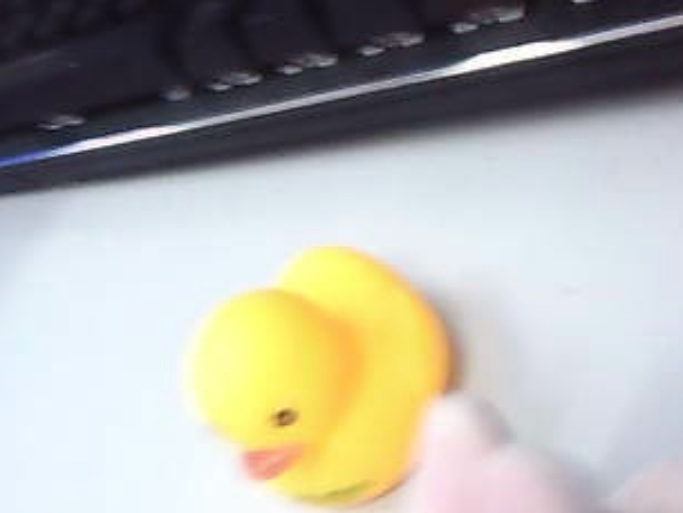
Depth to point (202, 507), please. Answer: 8.3 in
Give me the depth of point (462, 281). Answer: 8.2 in
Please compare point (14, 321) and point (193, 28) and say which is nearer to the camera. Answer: Point (193, 28)
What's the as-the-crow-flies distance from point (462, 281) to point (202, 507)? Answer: 2.9 in
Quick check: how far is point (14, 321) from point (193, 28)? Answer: 4.1 in
